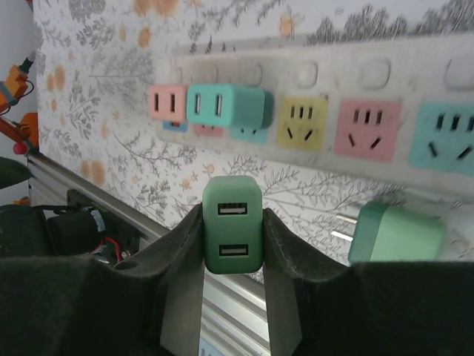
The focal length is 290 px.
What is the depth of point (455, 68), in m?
0.140
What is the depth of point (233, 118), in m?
0.172
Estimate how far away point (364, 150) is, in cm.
17.0
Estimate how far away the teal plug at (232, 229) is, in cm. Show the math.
True size ≈ 4.1 cm
Edge pixels: (231, 176), (234, 273)
Size in the image = √((234 - 231)² + (273 - 176)²) = 97 px
Depth = focal length × true size / size in the image = 290 × 4.1 / 97 = 12.3 cm
